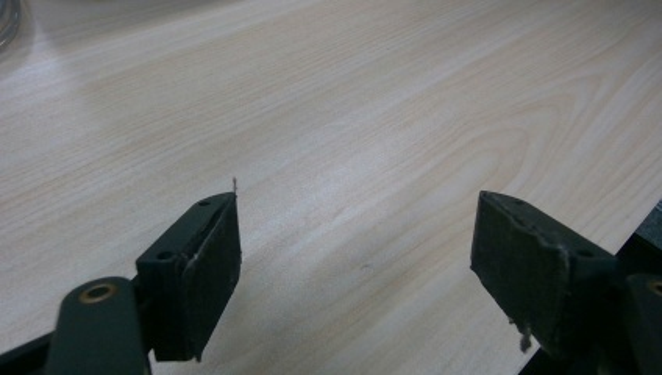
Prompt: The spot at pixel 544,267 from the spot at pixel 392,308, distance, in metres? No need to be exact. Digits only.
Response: 0.06

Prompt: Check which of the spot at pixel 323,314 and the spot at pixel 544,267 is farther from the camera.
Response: spot at pixel 323,314

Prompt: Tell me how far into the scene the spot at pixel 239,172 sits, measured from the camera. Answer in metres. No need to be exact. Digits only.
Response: 0.13

